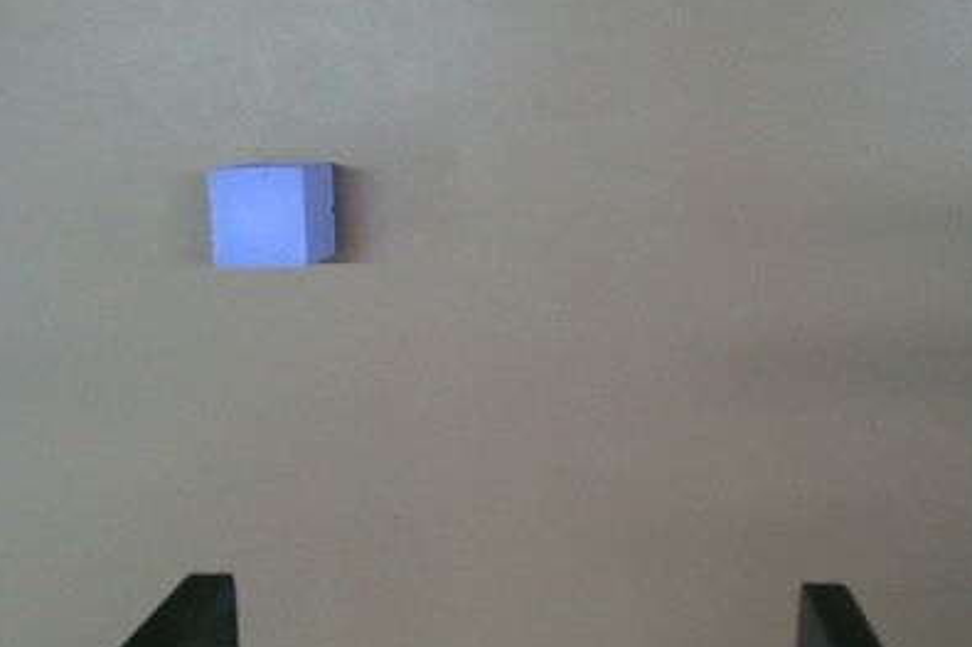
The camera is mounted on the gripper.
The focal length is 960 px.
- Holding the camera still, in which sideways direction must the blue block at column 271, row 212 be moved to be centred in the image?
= right
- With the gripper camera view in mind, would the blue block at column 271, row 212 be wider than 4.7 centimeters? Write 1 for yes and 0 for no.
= 1
